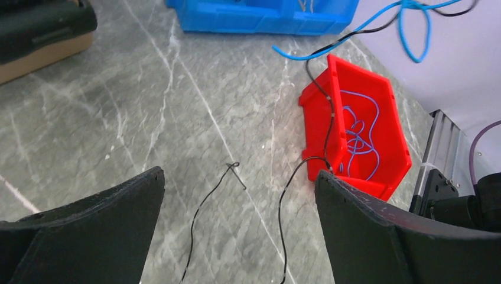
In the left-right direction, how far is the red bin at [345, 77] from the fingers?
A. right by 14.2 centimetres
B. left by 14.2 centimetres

A.

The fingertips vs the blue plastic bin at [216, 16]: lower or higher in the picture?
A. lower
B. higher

A.

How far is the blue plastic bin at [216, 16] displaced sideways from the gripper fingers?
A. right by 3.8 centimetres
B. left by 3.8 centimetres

B.

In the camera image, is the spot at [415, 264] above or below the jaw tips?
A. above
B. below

B.

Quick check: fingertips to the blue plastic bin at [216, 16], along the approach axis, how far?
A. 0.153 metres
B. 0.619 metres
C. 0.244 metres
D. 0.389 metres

C.

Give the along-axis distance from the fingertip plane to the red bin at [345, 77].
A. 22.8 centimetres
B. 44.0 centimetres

A.

